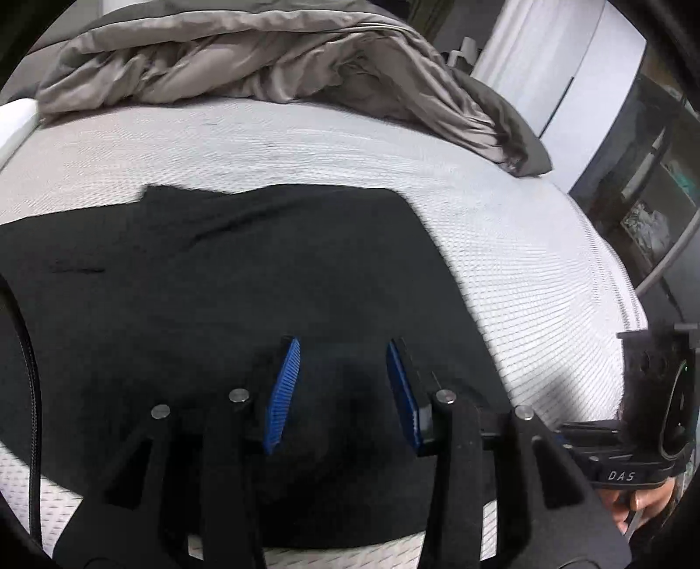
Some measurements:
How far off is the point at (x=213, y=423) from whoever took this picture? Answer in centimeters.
~6.7 cm

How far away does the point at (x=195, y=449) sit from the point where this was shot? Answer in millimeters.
~59 mm

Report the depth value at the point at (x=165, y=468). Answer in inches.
~1.8 in

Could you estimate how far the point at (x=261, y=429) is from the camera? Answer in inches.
~2.7 in

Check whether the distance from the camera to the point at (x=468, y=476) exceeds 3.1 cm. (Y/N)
Y

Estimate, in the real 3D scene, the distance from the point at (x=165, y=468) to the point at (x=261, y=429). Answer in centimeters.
~3.2 cm

